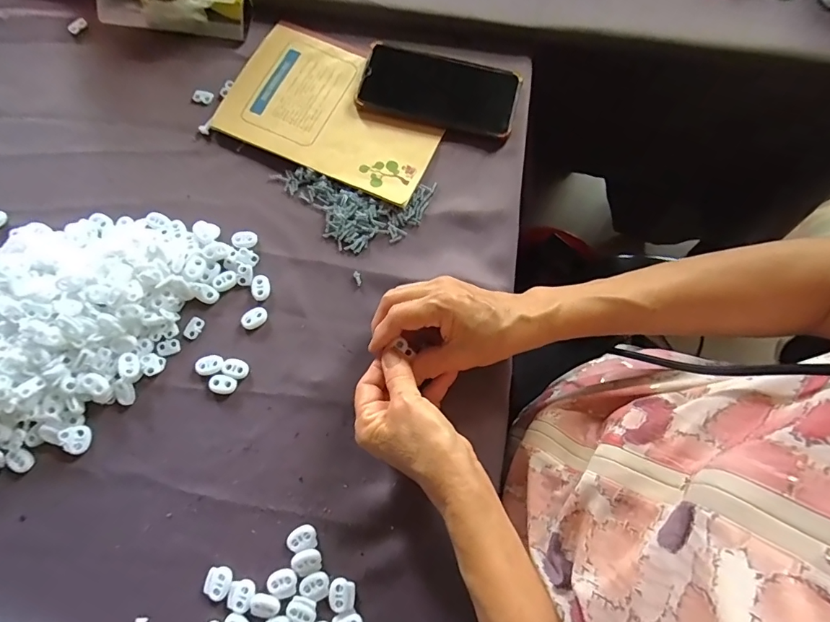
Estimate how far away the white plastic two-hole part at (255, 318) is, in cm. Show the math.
Edge pixels: (241, 325), (267, 311)
Physical size across the view ≈ 2.5 cm
Size in pixels = sqrt((267 - 241)^2 + (325 - 311)^2) = 30 px
Focal length ≈ 440 px
Depth = focal length * physical size / size in pixels = 440 * 2.5 / 30 = 36.7 cm
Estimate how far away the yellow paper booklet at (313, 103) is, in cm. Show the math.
Edge pixels: (240, 71), (434, 154)
Physical size across the view ≈ 20.4 cm
Size in pixels = sqrt((434 - 240)^2 + (154 - 71)^2) = 211 px
Depth = focal length * physical size / size in pixels = 440 * 20.4 / 211 = 42.5 cm
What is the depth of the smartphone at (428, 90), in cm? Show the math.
Edge pixels: (363, 73), (515, 107)
Physical size across the view ≈ 14.9 cm
Size in pixels = sqrt((515 - 363)^2 + (107 - 73)^2) = 156 px
Depth = focal length * physical size / size in pixels = 440 * 14.9 / 156 = 42.0 cm
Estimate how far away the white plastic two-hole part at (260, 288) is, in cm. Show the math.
Edge pixels: (260, 274), (260, 301)
Physical size across the view ≈ 2.4 cm
Size in pixels = 301 - 274 = 27 px
Depth = focal length * physical size / size in pixels = 440 * 2.4 / 27 = 39.1 cm
